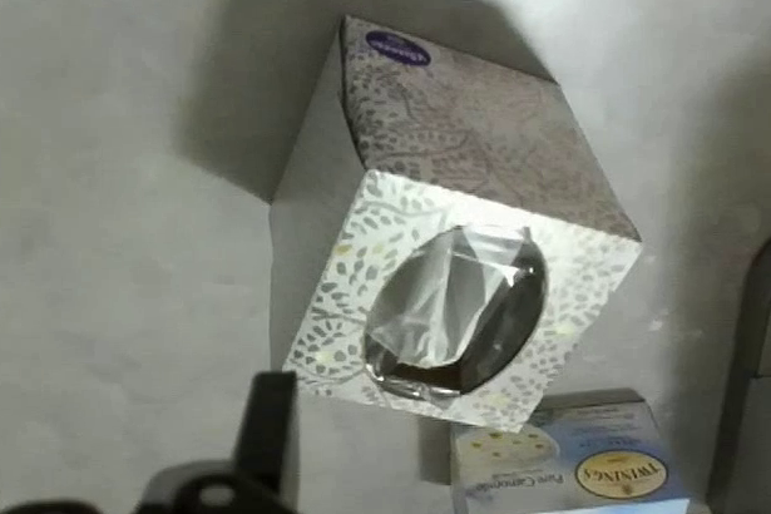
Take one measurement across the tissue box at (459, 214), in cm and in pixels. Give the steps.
Physical size ≈ 16.1 cm
Edges: (395, 408), (508, 69)
Apparent size = √((508 − 395)² + (408 − 69)²) = 357 px
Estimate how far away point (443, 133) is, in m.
0.346
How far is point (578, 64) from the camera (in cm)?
43.3
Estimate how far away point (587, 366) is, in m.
0.568
